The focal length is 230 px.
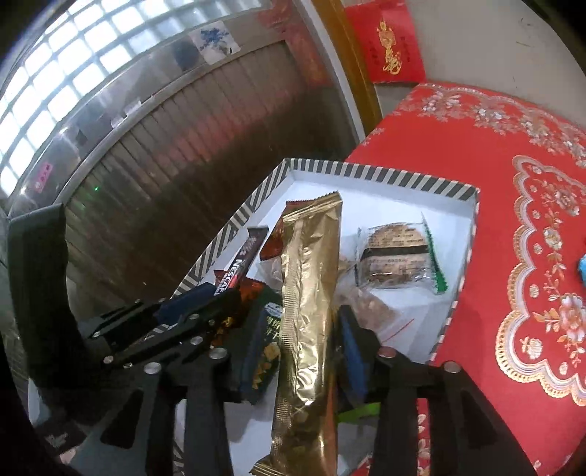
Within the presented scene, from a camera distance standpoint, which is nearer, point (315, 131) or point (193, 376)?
point (193, 376)

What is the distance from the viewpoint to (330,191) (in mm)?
252

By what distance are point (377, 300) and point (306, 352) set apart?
73 millimetres

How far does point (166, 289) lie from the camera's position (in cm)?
37.5

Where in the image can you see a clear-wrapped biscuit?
[396, 256]

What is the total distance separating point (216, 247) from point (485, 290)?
0.847 ft

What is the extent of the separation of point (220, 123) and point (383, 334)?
0.405 m

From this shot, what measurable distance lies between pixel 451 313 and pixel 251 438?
0.560 feet

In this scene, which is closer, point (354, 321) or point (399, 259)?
point (354, 321)

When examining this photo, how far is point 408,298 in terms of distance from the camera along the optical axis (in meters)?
0.153

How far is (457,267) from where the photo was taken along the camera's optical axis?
5.69 inches

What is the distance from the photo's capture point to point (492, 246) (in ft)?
0.468

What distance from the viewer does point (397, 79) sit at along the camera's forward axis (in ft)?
1.407

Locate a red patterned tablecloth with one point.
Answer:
[531, 220]

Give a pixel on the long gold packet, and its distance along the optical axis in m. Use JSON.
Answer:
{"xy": [311, 293], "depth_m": 0.112}

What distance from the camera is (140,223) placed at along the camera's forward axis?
0.305 metres

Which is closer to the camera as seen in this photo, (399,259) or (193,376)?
(193,376)

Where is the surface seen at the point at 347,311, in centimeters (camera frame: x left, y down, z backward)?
(-2.4, 3.0, -10.8)

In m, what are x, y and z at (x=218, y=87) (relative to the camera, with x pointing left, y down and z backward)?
(0.143, -0.295, -0.304)

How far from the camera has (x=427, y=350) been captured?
0.411 feet
